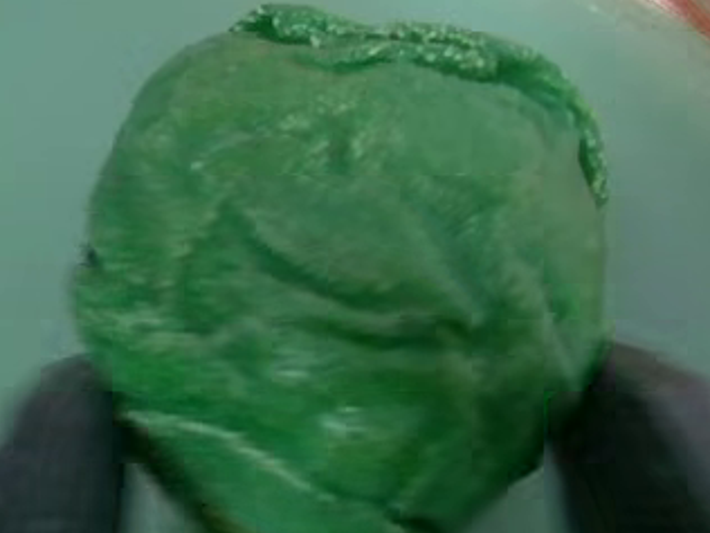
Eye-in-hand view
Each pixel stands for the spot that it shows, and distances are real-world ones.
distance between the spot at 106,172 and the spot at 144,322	1.7 cm
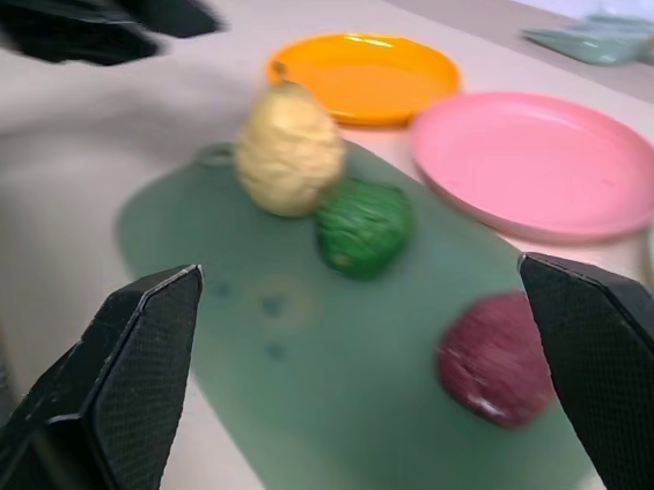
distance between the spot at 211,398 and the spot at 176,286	15.5 cm
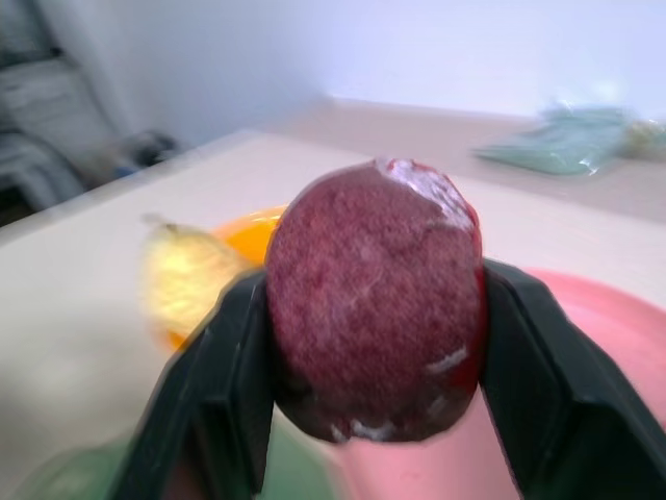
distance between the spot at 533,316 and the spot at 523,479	2.7 cm
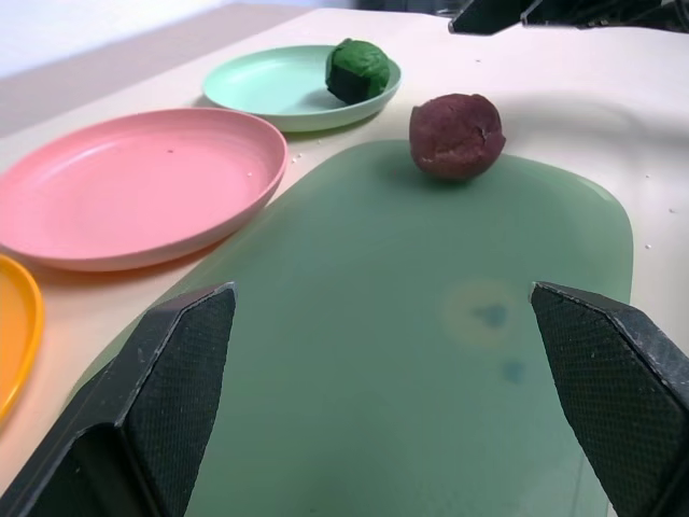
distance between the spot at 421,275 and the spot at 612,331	15.4 cm
